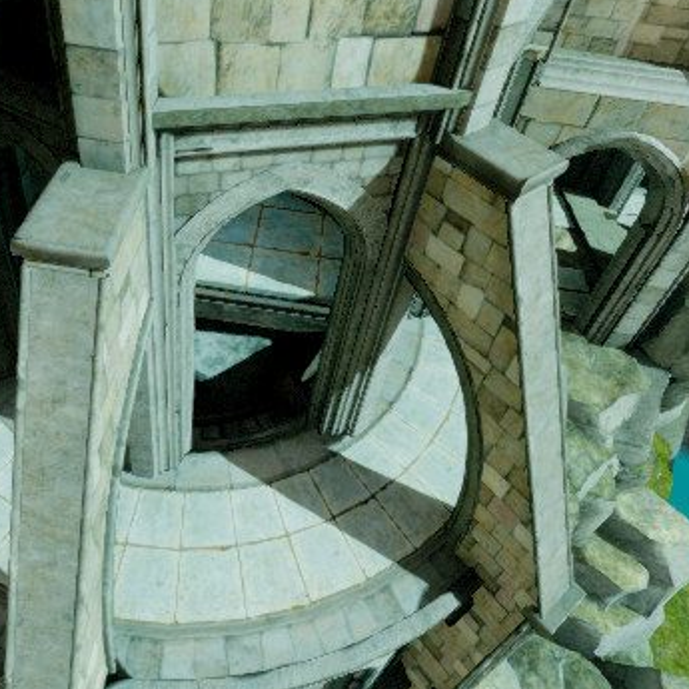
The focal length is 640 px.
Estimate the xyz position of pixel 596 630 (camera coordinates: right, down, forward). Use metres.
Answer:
(6.92, 7.81, 20.97)

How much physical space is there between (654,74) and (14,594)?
11649 millimetres

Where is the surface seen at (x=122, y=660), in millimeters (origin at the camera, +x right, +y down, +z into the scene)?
(-3155, 4304, 9400)

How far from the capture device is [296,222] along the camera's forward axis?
16.0 meters

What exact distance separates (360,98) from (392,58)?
0.61 meters

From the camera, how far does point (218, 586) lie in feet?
33.7

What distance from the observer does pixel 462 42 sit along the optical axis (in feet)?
21.1

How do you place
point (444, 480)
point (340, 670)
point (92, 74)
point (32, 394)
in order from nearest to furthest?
point (92, 74)
point (32, 394)
point (340, 670)
point (444, 480)

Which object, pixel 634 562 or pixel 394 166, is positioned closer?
pixel 394 166

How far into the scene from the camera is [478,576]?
11.1 m

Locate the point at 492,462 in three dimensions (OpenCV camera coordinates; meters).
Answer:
(1.96, 1.52, 9.58)

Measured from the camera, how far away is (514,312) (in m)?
7.90

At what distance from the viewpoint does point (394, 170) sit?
7.80m

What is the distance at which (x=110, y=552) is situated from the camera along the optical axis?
753cm

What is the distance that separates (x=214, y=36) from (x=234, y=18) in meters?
0.25

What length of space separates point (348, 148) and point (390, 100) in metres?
0.89

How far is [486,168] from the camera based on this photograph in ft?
23.2

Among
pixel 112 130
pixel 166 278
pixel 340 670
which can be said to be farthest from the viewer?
pixel 340 670

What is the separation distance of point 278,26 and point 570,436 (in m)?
10.9

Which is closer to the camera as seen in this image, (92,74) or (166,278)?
(92,74)

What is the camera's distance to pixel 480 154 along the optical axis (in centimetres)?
710

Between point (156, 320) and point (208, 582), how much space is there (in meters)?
4.41
